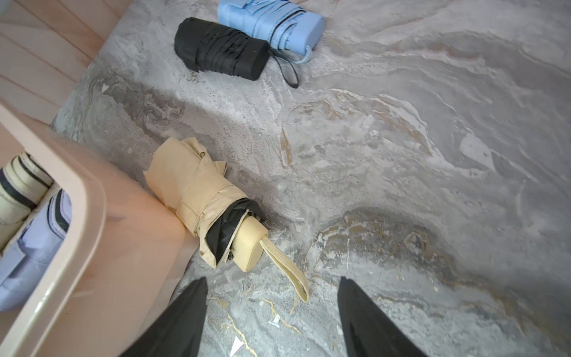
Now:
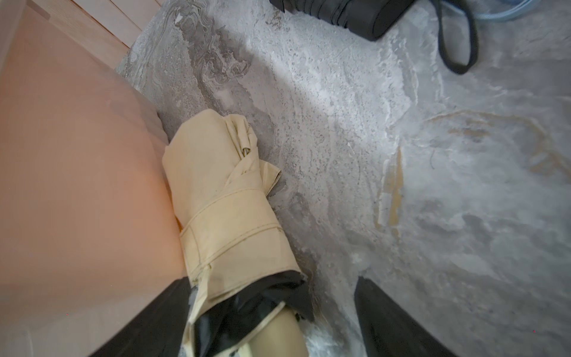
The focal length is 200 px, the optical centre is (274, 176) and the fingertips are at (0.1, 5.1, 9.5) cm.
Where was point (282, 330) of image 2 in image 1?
[250, 220]
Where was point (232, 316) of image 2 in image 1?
[224, 227]
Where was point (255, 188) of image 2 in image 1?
[215, 171]
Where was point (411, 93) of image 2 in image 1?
[280, 101]
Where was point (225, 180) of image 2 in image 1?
[196, 170]
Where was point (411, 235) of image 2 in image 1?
[298, 164]
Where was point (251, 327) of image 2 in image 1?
[235, 225]
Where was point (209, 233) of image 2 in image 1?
[197, 198]
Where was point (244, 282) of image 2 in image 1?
[224, 209]
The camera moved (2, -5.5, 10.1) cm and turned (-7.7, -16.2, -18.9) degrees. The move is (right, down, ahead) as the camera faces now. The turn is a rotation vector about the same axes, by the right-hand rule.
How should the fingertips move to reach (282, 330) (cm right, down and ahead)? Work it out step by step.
Match in image 1: (250, 220)
Lens distortion: small
Without the rotation = (250, 220) rotated by (7.7, 16.2, 18.9) degrees = (298, 192)
Shift in y = 192 - 330 = -138 px
Pixels from centre = 192 - 176 = 16 px
Depth = (focal length · move down - pixels from centre · move ahead) / shift = (200 · (-5.5) - 16 · 10.1) / (-138) = (-1100 - 161.6) / (-138) = -1261.6 / (-138) = 9.1 cm
Right of the camera ≈ 0.4 cm
Down from the camera ≈ 6.6 cm
Offset = (right, down, depth) - fingertips = (0.4, 6.6, 9.1) - (0.1, 5.1, 9.5) = (0.3, 1.5, -0.4) cm
Is that point where the fingertips would close? maybe
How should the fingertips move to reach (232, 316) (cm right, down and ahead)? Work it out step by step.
Match in image 1: (224, 227)
Lens distortion: small
Without the rotation = (224, 227) rotated by (7.7, 16.2, 18.9) degrees = (272, 189)
Shift in y = 189 - 316 = -127 px
Pixels from centre = 189 - 176 = 13 px
Depth = (focal length · move down - pixels from centre · move ahead) / shift = (200 · (-5.5) - 13 · 10.1) / (-127) = (-1100 - 131.3) / (-127) = -1231.3 / (-127) = 9.7 cm
Right of the camera ≈ -2.0 cm
Down from the camera ≈ 6.4 cm
Offset = (right, down, depth) - fingertips = (-2.0, 6.4, 9.7) - (0.1, 5.1, 9.5) = (-2.1, 1.3, 0.2) cm
Is that point where the fingertips would close? maybe
